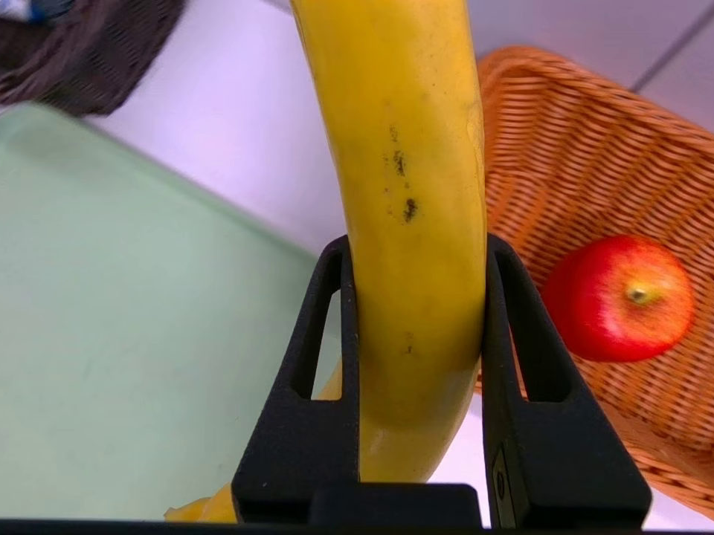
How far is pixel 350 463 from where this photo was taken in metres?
0.072

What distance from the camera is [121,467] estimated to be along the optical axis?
0.317m

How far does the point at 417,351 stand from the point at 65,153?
365 mm

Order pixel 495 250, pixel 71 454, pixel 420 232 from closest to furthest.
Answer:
pixel 420 232, pixel 495 250, pixel 71 454

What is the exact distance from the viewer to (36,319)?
0.339 metres

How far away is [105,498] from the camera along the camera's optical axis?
0.313 m

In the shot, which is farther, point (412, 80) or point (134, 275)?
point (134, 275)

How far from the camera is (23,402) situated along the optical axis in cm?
32.7

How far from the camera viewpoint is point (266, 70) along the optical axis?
39.0cm

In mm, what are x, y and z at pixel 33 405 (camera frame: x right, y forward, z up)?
(-217, 326, -93)

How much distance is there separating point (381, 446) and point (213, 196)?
0.278 metres

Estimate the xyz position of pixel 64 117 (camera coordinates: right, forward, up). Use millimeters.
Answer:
(-219, 365, 112)

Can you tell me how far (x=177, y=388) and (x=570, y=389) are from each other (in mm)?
300

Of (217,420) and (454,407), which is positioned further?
(217,420)

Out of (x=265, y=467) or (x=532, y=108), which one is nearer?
(x=265, y=467)

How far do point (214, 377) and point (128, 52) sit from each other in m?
0.231

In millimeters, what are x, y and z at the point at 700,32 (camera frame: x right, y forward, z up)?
(171, 234, 117)

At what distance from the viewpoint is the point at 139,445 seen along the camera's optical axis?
0.321 meters

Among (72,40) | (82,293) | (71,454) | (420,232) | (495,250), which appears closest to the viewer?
(420,232)

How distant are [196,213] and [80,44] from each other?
12.5cm

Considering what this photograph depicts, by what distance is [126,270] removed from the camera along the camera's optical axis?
0.348 m

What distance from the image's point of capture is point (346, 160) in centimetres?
9.5

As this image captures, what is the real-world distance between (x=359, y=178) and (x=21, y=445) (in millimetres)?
344
